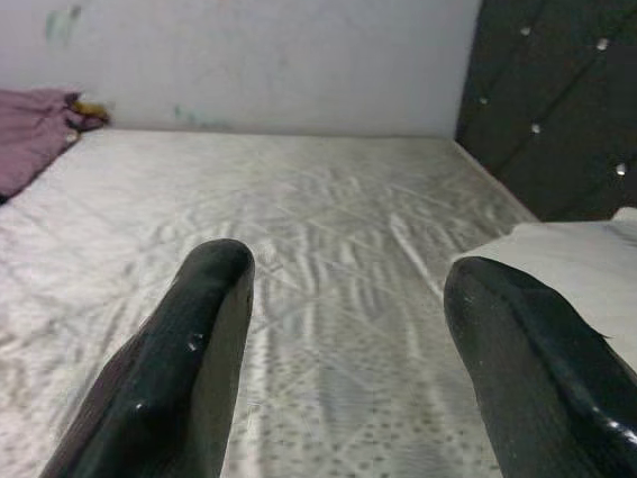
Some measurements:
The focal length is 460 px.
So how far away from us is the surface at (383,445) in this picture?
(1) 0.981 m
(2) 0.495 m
2

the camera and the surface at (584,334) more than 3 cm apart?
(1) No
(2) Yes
2

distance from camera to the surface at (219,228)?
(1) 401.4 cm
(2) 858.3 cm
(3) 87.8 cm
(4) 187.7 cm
3

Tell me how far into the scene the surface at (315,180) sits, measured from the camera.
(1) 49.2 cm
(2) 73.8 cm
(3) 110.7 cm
3

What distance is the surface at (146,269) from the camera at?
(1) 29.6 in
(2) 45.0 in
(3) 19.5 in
1

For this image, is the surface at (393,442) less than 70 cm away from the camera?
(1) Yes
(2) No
1

